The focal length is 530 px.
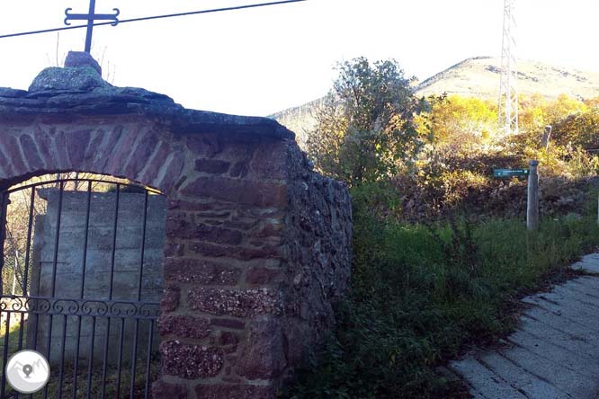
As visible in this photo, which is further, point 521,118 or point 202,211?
point 521,118

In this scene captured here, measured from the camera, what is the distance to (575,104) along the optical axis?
24250mm

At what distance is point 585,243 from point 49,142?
7.74m

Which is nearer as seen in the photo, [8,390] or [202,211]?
[202,211]

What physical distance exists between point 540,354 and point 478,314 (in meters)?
0.73

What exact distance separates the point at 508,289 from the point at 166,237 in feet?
14.1

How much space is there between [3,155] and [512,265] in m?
5.81

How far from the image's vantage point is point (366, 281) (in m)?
5.85

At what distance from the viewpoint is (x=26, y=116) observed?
11.8 feet

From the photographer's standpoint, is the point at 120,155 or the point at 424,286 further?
the point at 424,286

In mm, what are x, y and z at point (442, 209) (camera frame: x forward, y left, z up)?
(12109, -3227, -234)

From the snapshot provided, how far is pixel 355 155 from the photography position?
8.73m

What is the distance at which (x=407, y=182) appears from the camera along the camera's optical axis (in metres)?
12.9

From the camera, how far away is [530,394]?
12.7ft

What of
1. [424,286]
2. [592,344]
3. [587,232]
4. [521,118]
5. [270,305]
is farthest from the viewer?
[521,118]

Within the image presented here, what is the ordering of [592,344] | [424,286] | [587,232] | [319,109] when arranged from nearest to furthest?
1. [592,344]
2. [424,286]
3. [587,232]
4. [319,109]

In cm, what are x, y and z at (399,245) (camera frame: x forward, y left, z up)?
(716, -134, -62)

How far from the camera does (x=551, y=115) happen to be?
16984 mm

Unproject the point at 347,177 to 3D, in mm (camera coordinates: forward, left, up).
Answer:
(8711, -784, 359)

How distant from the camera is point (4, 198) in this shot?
3.84m

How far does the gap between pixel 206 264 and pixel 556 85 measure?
51353 millimetres

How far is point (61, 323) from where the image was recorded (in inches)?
215

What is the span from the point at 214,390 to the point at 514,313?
3598 mm
